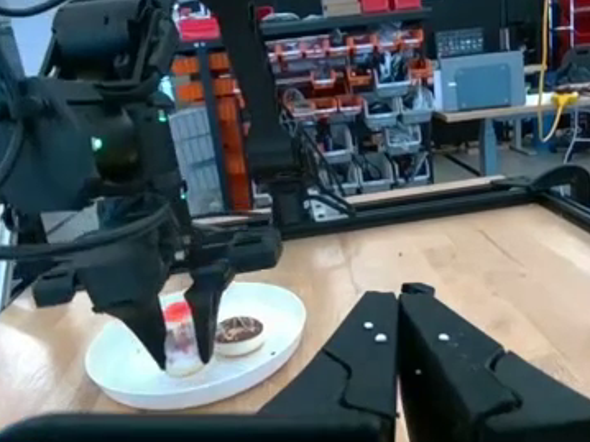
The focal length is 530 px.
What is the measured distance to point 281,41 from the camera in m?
2.025

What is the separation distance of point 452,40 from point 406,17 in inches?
59.95

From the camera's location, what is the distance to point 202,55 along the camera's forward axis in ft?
7.400

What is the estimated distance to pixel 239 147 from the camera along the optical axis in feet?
7.647

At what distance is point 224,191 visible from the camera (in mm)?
2390

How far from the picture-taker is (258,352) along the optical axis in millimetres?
456

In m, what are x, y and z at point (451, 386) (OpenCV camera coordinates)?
(0.020, 0.021, 0.067)

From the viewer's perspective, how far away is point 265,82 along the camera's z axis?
0.649 metres

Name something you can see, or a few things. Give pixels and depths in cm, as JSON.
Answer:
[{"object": "brown donut", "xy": [239, 332], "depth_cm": 47.8}]

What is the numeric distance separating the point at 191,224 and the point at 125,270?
2.99 inches

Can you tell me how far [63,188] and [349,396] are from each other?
28.0cm

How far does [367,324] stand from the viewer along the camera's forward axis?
0.278 ft

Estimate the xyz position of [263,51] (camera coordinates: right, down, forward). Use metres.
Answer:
(-0.036, -0.201, 0.632)

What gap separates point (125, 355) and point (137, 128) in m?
0.235

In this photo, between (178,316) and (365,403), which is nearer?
(365,403)

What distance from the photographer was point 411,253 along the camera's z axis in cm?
63.5

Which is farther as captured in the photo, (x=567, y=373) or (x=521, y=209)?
(x=521, y=209)

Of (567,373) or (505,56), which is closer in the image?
(567,373)
